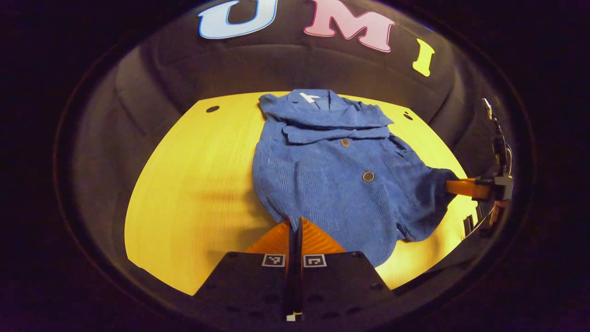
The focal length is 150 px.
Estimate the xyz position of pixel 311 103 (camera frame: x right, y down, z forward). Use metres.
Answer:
(0.057, -0.255, 0.451)

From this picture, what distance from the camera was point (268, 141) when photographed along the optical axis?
1.040ft

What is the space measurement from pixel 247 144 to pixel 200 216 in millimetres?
205

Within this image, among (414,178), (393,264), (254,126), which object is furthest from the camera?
(254,126)

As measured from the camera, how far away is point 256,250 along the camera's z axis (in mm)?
88

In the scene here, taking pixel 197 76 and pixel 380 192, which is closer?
pixel 380 192

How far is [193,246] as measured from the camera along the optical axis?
0.17m

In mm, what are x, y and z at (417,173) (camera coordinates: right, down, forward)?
(278, 8, 248)

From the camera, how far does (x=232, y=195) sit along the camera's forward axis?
242 mm

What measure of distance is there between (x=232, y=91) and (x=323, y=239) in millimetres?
634

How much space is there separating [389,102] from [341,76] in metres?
0.28

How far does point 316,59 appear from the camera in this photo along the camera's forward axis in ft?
1.25

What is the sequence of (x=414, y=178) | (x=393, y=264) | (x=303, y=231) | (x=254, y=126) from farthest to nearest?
1. (x=254, y=126)
2. (x=414, y=178)
3. (x=393, y=264)
4. (x=303, y=231)

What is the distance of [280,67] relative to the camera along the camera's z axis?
40.7 centimetres

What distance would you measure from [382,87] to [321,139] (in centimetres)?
49.3

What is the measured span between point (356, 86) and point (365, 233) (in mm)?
609

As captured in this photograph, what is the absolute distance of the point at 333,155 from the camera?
297 mm

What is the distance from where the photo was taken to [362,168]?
268 millimetres

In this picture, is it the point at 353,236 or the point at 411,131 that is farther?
the point at 411,131

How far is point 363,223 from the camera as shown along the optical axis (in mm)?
198

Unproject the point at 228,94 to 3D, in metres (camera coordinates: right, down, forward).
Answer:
(-0.275, -0.359, 0.492)

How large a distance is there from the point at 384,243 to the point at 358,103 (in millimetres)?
493

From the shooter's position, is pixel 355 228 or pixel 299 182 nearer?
pixel 355 228
